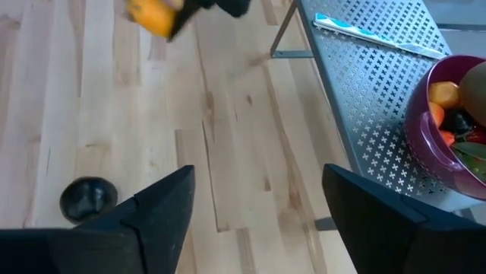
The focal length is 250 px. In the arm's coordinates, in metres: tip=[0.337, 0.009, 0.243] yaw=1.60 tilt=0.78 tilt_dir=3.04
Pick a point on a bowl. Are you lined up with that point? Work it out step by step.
Bowl: at (434, 155)
Where the gripper would land if it went straight down: (223, 223)
Error right in the picture ≈ 0.148 m
Error up in the picture ≈ 0.037 m
Picture right, in the arm's axes = (cos(yaw), sin(yaw)) = (cos(1.60), sin(1.60)) = (-0.029, 1.000)
Picture up, in the arm's axes = (-sin(yaw), cos(yaw)) = (-1.000, -0.029)
Move = error right · picture right + error up · picture up = 0.148 · (-0.029, 1.000) + 0.037 · (-1.000, -0.029) = (-0.041, 0.147) m
Goal = tip + move = (0.337, 0.009) + (-0.041, 0.147) = (0.296, 0.156) m
Distance to move = √((-0.041)² + 0.147²) = 0.153 m
Lined up (within 0.02 m)? 0.153 ≥ 0.02, so no
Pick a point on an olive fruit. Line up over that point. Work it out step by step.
Olive fruit: at (88, 199)
Where the gripper would land if it went straight down: (223, 223)
Error right in the picture ≈ -0.159 m
Error up in the picture ≈ 0.020 m
Picture right, in the arm's axes = (cos(yaw), sin(yaw)) = (cos(1.60), sin(1.60)) = (-0.029, 1.000)
Picture up, in the arm's axes = (-sin(yaw), cos(yaw)) = (-1.000, -0.029)
Move = error right · picture right + error up · picture up = -0.159 · (-0.029, 1.000) + 0.020 · (-1.000, -0.029) = (-0.015, -0.160) m
Goal = tip + move = (0.337, 0.009) + (-0.015, -0.160) = (0.322, -0.151) m
Distance to move = √((-0.015)² + (-0.160)²) = 0.161 m
Already lined up (within 0.02 m)? 0.161 ≥ 0.02, so no
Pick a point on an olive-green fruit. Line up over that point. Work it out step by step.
Olive-green fruit: at (473, 83)
Where the gripper would land if it went straight down: (223, 223)
Error right in the picture ≈ 0.208 m
Error up in the picture ≈ 0.107 m
Picture right, in the arm's axes = (cos(yaw), sin(yaw)) = (cos(1.60), sin(1.60)) = (-0.029, 1.000)
Picture up, in the arm's axes = (-sin(yaw), cos(yaw)) = (-1.000, -0.029)
Move = error right · picture right + error up · picture up = 0.208 · (-0.029, 1.000) + 0.107 · (-1.000, -0.029) = (-0.113, 0.205) m
Goal = tip + move = (0.337, 0.009) + (-0.113, 0.205) = (0.224, 0.214) m
Distance to move = √((-0.113)² + 0.205²) = 0.234 m
Already lined up (within 0.02 m)? 0.234 ≥ 0.02, so no
